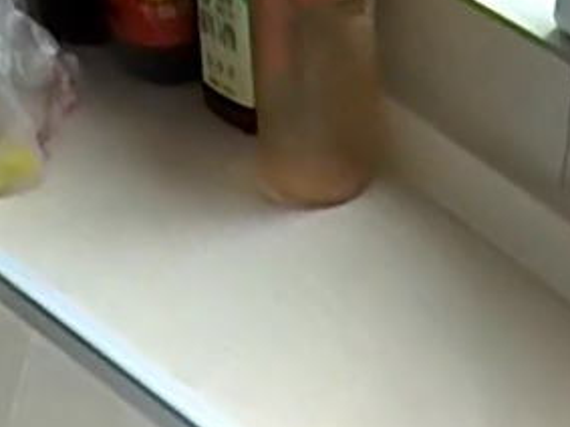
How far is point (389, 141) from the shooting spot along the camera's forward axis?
772 mm

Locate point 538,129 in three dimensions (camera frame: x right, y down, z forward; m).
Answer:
(0.140, -0.046, 0.687)

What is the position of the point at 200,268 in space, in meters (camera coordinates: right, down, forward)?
(-0.049, 0.033, 0.756)

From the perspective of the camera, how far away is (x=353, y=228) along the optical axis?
754mm

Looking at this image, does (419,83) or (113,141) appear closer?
(419,83)

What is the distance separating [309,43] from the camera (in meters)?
0.726

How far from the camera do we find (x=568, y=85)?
0.667 m

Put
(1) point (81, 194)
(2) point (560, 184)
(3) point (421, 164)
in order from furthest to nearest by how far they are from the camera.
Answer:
(1) point (81, 194) > (3) point (421, 164) > (2) point (560, 184)

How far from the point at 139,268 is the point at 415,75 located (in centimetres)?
20.1

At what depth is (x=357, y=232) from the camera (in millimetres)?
750

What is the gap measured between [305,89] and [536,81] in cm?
14.5

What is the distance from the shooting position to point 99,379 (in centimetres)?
67.0

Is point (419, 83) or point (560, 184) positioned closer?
point (560, 184)

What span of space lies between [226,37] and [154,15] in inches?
3.53

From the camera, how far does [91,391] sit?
2.177 ft

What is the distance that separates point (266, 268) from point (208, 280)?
34 mm

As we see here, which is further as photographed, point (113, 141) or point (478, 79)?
point (113, 141)

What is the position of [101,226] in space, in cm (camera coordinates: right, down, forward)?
(-11.3, 0.8, 80.4)

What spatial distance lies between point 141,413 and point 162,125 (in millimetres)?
281

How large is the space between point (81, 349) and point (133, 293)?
0.225ft

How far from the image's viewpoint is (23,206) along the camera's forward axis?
0.811 metres

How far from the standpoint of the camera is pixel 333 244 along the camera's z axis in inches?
29.31

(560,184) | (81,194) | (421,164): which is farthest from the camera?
(81,194)
